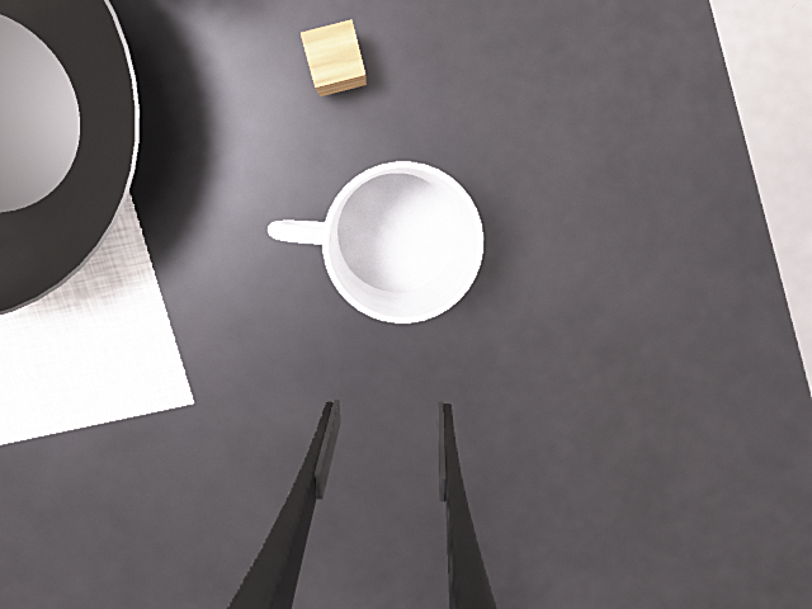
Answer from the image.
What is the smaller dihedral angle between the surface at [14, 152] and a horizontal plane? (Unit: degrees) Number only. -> 0
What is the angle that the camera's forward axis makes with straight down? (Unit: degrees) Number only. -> 12
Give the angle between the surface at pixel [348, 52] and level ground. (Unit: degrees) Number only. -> 0
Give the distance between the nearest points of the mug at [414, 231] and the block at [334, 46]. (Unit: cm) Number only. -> 6
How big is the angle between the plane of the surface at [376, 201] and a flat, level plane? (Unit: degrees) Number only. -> 0
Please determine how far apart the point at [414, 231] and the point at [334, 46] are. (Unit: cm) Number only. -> 13
